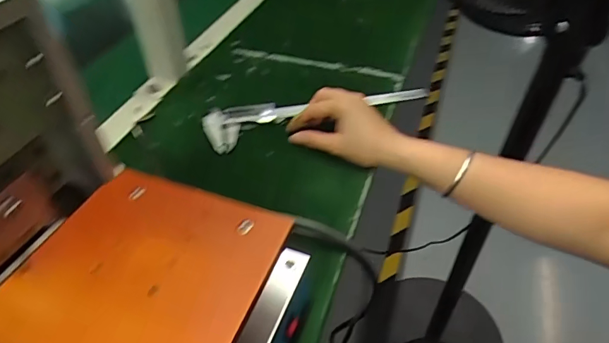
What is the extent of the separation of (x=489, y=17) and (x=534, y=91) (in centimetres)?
14.9

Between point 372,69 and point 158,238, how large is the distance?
0.430 m

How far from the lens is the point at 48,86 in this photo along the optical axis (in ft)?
0.814

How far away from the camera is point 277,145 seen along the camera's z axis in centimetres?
50.2

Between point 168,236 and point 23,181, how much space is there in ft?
0.296

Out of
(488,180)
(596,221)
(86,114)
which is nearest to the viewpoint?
(86,114)

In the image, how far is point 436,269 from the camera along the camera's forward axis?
1.142 meters

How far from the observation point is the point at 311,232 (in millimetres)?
395

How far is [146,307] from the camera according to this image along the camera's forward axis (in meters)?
0.240

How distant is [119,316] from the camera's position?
0.772ft

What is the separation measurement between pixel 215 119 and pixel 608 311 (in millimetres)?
1196

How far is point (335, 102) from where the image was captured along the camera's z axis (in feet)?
1.568

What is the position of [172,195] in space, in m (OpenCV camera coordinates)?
(-0.092, 0.017, 0.297)

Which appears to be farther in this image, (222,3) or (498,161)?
(222,3)

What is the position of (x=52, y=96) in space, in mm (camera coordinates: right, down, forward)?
(-148, -44, 252)

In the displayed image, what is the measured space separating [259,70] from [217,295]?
43.0 centimetres

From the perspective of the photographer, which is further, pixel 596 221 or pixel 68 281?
pixel 596 221

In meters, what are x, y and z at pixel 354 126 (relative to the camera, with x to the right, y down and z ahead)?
(0.054, -0.049, 0.466)

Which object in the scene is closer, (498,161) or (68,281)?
(68,281)

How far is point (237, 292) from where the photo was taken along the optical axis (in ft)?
0.845

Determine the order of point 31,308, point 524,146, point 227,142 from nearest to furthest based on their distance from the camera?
point 31,308, point 227,142, point 524,146

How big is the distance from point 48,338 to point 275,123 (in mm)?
351

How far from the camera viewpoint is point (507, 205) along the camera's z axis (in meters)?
0.415
